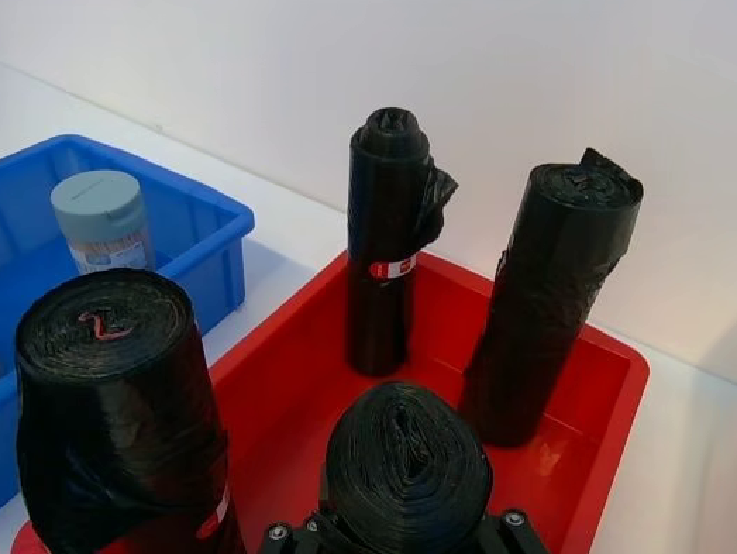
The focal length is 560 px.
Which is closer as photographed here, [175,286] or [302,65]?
[175,286]

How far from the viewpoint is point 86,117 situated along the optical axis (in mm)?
575

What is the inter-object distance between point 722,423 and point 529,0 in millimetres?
283

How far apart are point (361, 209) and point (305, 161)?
0.718 feet

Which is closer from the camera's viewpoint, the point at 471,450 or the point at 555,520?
the point at 471,450

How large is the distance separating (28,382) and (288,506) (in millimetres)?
173

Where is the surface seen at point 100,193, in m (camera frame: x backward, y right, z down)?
(-0.332, -0.159, -0.049)

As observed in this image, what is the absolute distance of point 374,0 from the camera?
365mm

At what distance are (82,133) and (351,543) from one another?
0.557 m

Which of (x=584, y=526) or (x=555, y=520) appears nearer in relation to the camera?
(x=584, y=526)

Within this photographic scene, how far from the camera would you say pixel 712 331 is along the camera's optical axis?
0.357 meters

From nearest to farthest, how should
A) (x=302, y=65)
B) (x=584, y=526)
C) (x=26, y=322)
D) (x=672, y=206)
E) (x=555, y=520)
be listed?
1. (x=26, y=322)
2. (x=584, y=526)
3. (x=555, y=520)
4. (x=672, y=206)
5. (x=302, y=65)

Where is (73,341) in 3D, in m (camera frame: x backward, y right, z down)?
(-0.144, -0.076, 0.017)

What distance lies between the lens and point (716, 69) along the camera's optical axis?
0.283 m

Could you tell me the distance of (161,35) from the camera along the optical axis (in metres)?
0.488

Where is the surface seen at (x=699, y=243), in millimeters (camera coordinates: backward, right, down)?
(-333, 202, -21)

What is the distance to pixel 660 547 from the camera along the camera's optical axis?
0.277 metres

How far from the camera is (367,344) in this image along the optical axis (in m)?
0.325

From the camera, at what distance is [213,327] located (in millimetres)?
374

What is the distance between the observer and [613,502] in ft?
0.976

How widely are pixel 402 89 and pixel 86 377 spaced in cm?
31.0

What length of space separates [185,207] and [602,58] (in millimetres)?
270

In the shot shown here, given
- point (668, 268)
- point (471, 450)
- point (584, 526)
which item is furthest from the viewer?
point (668, 268)
